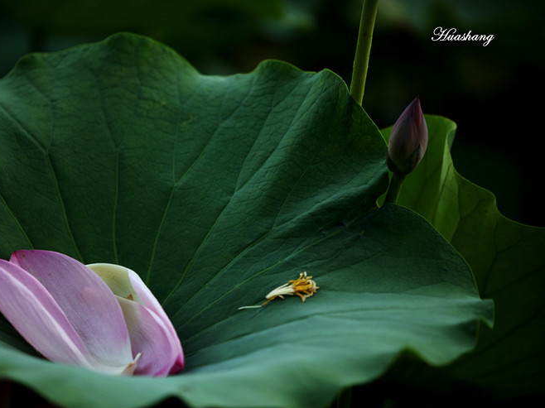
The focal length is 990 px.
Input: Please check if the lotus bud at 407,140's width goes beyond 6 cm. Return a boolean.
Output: false
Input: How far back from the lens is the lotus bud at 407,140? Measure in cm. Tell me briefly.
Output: The camera is 65.7 cm from the lotus bud at 407,140.
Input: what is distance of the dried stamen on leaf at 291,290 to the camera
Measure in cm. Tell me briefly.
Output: It's 64.5 cm away.
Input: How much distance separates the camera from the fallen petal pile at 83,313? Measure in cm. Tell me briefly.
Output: About 62.4 cm from the camera.
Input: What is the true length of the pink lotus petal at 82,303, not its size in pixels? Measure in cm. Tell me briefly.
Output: Roughly 9.3 cm.
